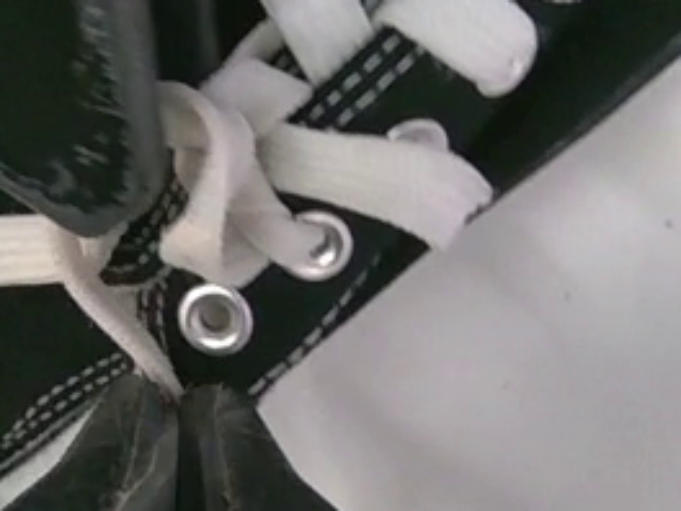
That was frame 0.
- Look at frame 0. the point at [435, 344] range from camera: 19.7 centimetres
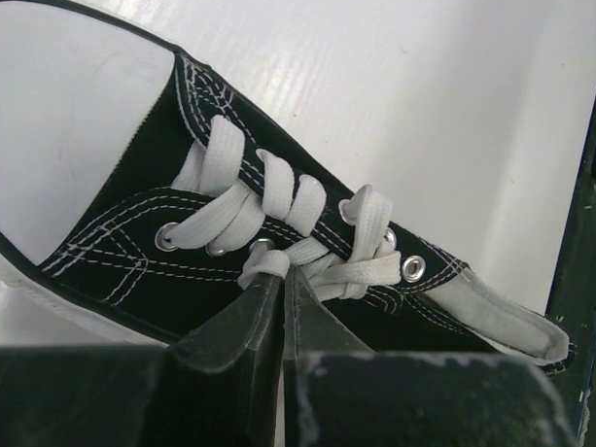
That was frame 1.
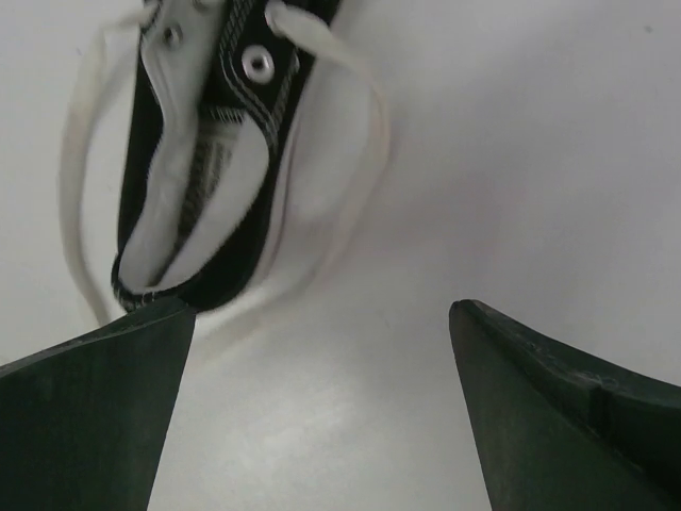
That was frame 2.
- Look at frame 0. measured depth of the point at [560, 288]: 19.1 centimetres
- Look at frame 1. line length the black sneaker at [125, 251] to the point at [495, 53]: 25.2 centimetres
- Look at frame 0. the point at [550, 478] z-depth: 19.7 centimetres
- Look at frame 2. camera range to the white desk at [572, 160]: 20.1 centimetres
